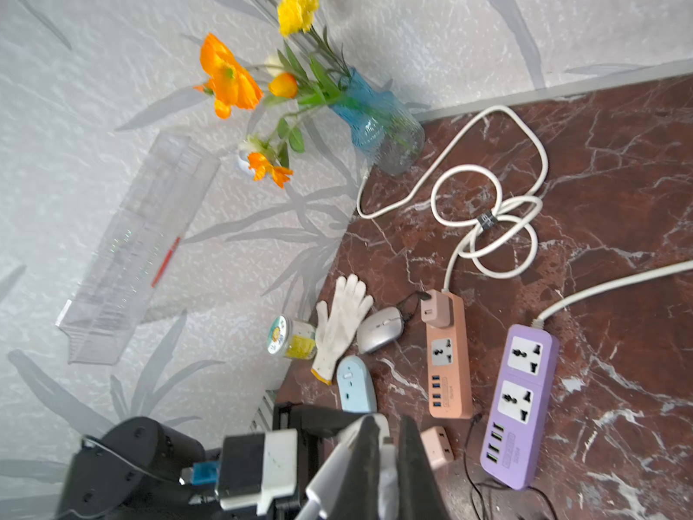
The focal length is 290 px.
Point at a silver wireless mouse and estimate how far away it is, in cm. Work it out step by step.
Location: (383, 327)
Opposite edges: (370, 315), (385, 343)
Apparent span = √((385 - 370)² + (343 - 315)²) = 32 px
Actual span ≈ 5.7 cm
Distance from the camera = focal length · actual span / apparent span = 290 · 5.7 / 32 = 51.7 cm
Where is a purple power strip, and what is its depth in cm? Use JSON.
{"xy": [530, 356], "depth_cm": 33.6}
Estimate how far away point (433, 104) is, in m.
0.659
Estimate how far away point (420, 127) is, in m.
0.630
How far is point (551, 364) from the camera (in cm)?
32.7
